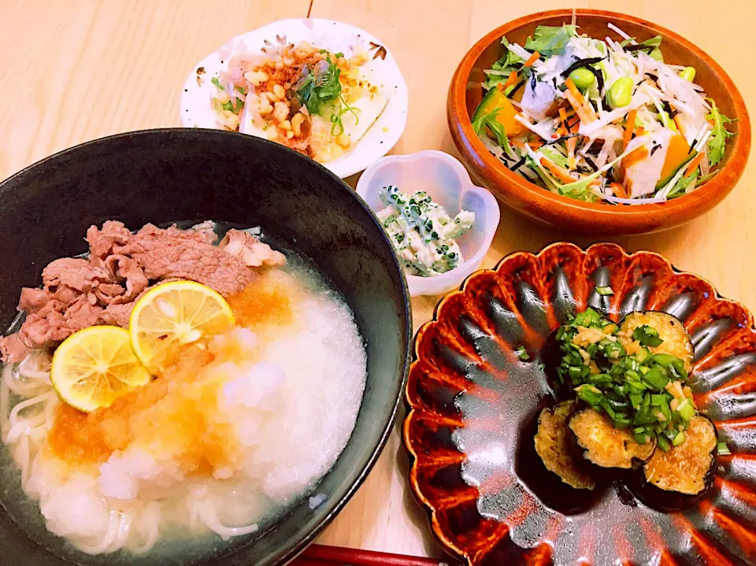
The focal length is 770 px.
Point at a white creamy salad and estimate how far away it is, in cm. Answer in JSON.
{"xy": [423, 231], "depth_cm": 40.2}
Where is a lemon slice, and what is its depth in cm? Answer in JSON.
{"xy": [175, 320], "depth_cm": 34.6}
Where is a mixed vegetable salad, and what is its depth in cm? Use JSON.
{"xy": [600, 118], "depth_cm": 45.0}
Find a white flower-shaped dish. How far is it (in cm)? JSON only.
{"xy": [323, 40], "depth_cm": 49.5}
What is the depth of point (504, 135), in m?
0.443
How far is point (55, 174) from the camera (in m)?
0.352
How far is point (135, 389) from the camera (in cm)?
33.9
